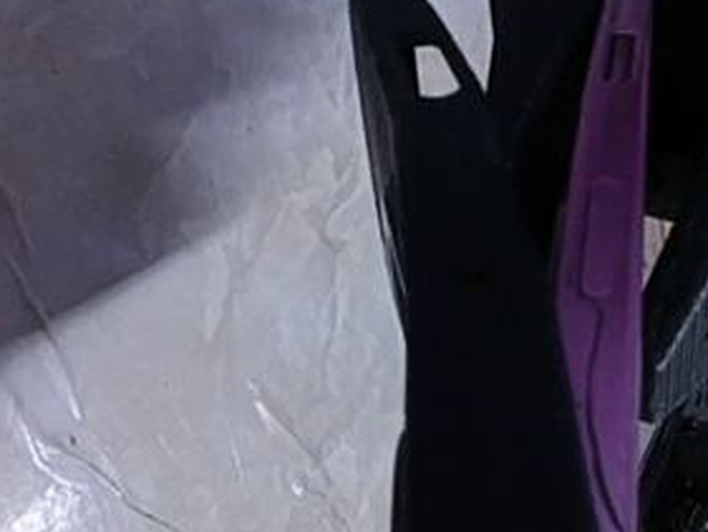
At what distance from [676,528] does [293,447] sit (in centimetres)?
31.7

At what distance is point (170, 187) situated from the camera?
0.20 metres

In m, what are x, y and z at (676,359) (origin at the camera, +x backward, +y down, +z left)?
(-0.116, 0.013, -0.043)

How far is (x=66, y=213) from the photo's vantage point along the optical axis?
0.560 feet

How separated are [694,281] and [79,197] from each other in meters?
0.12

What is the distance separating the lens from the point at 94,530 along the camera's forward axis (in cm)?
16.9

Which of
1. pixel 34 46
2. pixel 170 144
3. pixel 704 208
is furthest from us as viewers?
pixel 170 144

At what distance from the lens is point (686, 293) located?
0.11 metres

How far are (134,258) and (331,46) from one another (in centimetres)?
9.8

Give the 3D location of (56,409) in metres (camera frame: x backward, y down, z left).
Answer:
(-0.165, 0.028, 0.058)

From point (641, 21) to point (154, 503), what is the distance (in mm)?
136

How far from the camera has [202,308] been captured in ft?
0.66

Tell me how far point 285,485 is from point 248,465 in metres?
0.01

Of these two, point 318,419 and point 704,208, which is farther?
point 318,419

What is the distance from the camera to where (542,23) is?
138 millimetres

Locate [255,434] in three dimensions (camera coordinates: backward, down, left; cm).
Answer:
(-21.3, 4.1, 2.4)

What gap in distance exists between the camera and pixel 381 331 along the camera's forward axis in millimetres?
262

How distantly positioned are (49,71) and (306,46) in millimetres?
90

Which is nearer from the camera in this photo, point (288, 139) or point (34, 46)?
point (34, 46)

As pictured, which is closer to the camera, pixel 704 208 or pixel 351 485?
pixel 704 208

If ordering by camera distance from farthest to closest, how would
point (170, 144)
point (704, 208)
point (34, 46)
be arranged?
point (170, 144) → point (34, 46) → point (704, 208)

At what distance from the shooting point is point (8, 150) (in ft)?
0.52

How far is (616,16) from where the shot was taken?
12.4 cm
